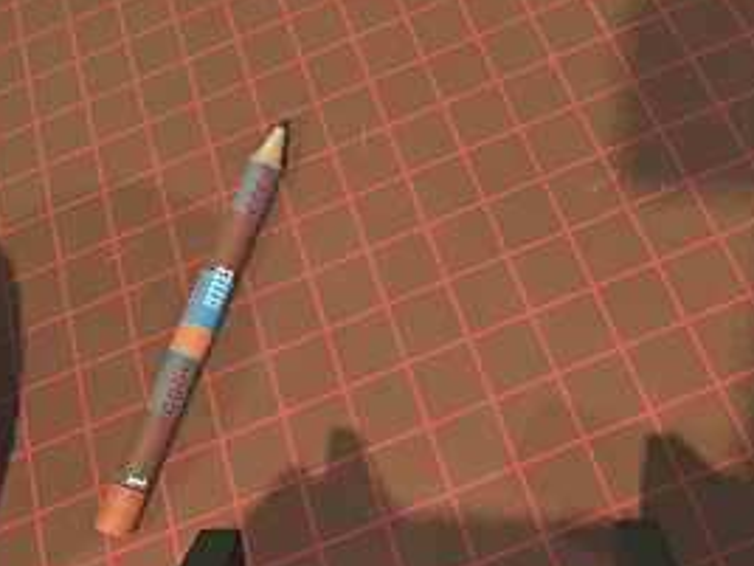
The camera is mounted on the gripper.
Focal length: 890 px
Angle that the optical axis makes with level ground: 65 degrees
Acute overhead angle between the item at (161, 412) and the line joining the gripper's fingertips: 71 degrees
